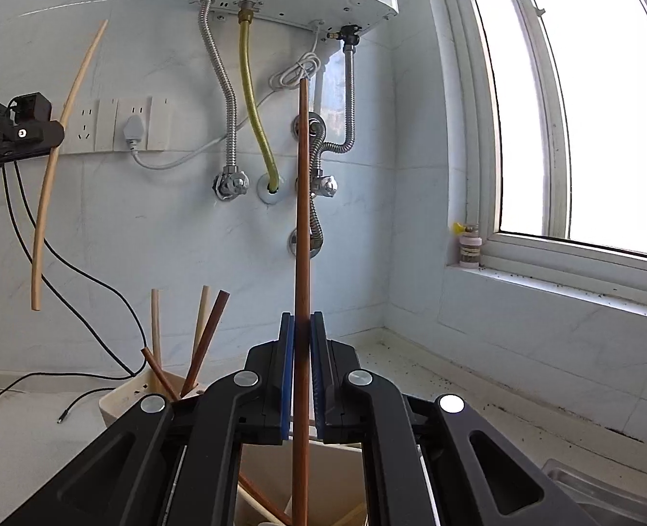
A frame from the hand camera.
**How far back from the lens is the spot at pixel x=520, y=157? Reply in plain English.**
Somewhere near 18.2 inches.

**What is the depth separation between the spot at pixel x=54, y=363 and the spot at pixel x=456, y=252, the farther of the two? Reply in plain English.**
My estimate is 8.1 inches.

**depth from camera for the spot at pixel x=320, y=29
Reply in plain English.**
It's roughly 17.4 inches from the lens.

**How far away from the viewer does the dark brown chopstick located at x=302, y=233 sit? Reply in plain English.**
Its depth is about 5.3 inches.

